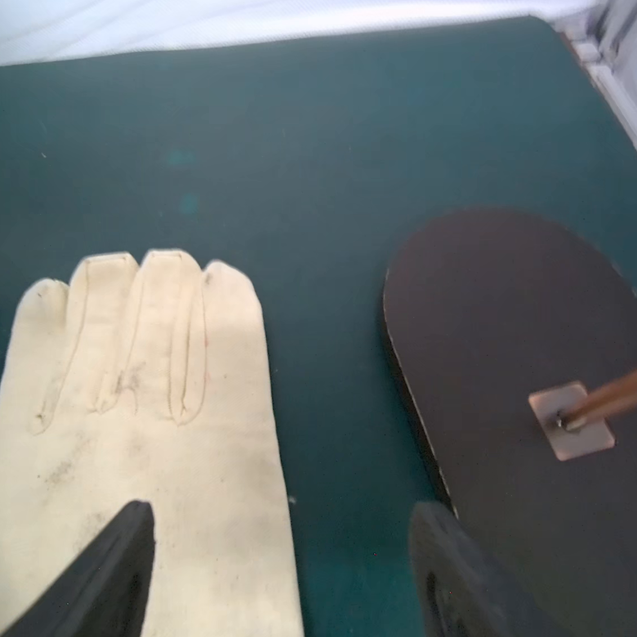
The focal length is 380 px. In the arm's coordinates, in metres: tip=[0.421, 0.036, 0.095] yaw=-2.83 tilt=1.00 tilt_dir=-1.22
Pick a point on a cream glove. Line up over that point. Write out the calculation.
Cream glove: pixel (143, 388)
Where the gripper would land: (284, 538)
Offset right in the image: about -0.069 m
Offset up in the image: about 0.061 m
Image right, in the arm's axes = (cos(yaw), sin(yaw)) = (cos(-2.83), sin(-2.83)) = (-0.952, -0.307)
Image up, in the arm's axes = (-sin(yaw), cos(yaw)) = (0.307, -0.952)
Move = offset right * image right + offset up * image up = -0.069 * (-0.952, -0.307) + 0.061 * (0.307, -0.952) = (0.084, -0.037) m
Goal = tip + move = (0.421, 0.036) + (0.084, -0.037) = (0.505, -0.001) m
Distance to move = sqrt(0.084^2 + (-0.037)^2) = 0.092 m
Already lined up (within 0.02 m)? 0.092 >= 0.02, so no
